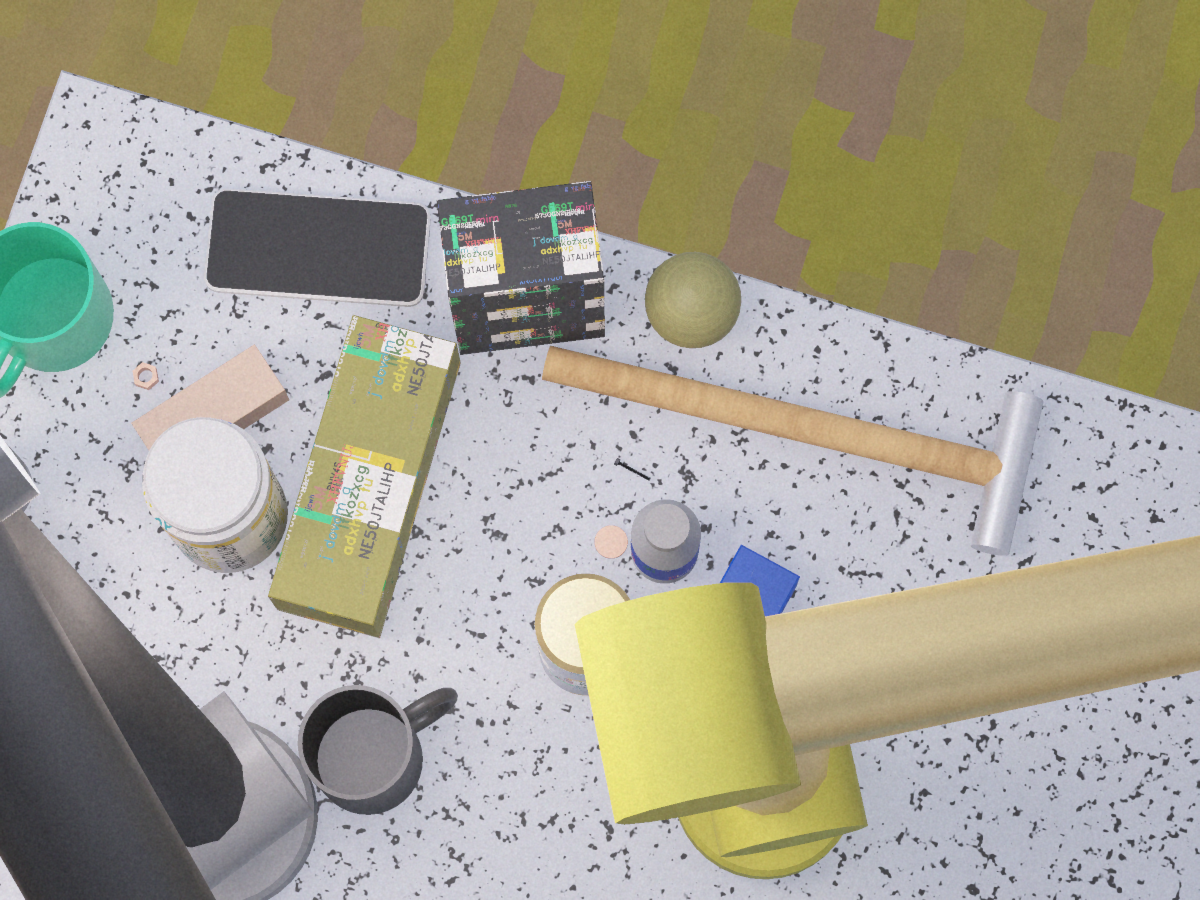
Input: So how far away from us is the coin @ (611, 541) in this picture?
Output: 222 cm
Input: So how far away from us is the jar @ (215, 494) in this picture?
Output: 208 cm
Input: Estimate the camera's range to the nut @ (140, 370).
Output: 224 cm
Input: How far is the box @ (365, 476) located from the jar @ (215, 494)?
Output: 13 cm
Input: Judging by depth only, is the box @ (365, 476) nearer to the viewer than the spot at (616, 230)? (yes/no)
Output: yes
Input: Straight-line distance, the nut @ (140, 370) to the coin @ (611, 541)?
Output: 35 cm
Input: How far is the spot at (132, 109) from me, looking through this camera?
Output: 229 cm
